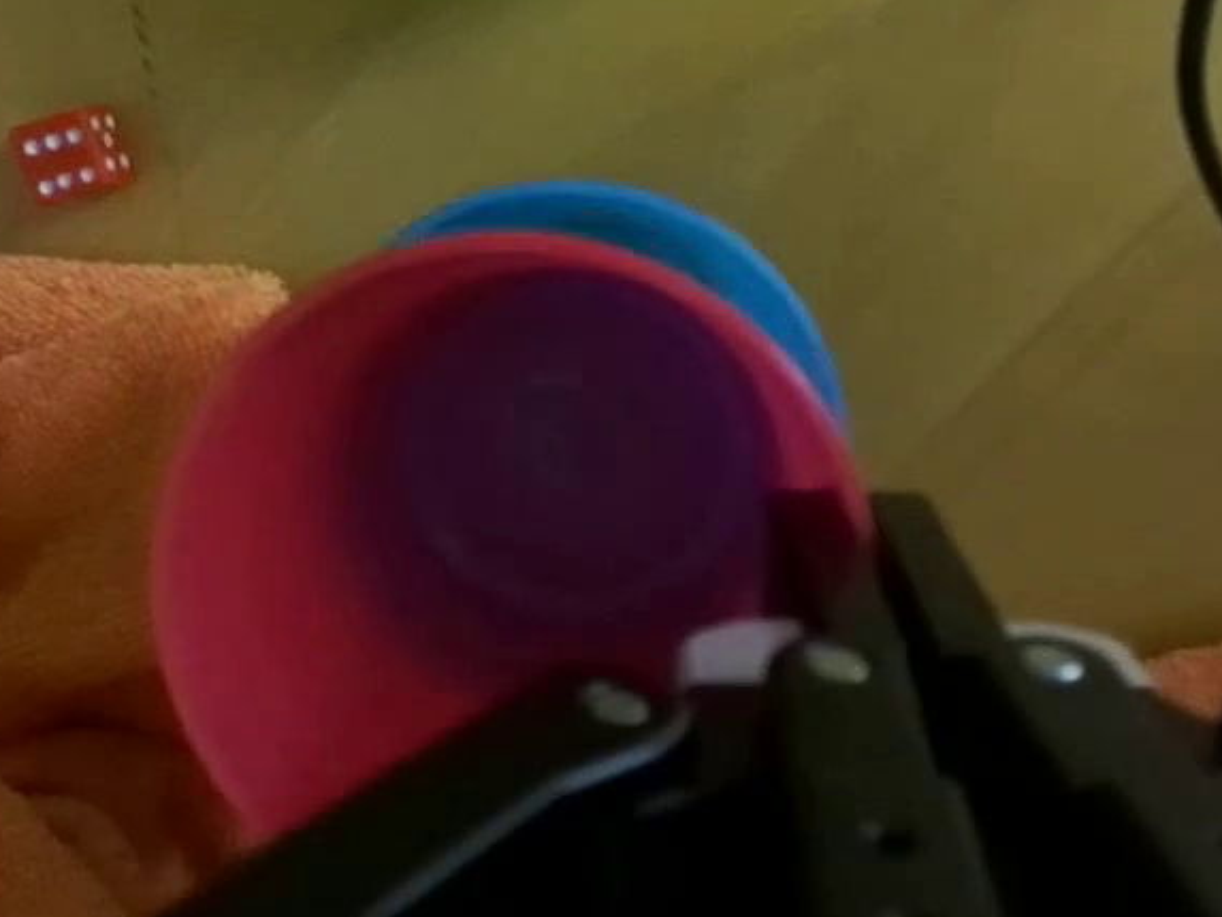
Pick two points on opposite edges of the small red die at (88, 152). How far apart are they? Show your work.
Actual span ≈ 1.9 cm
Edge pixels: (20, 172), (127, 141)
Apparent span = √((127 - 20)² + (172 - 141)²) = 111 px
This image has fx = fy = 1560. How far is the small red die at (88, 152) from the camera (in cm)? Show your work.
Depth = focal length × actual span / apparent span = 1560 × 1.9 / 111 = 26.7 cm
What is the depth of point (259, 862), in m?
0.10
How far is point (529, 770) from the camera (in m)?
0.11
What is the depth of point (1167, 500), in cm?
29.4
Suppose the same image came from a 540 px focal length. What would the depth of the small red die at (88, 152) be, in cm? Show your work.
Depth = focal length × actual span / apparent span = 540 × 1.9 / 111 = 9.2 cm
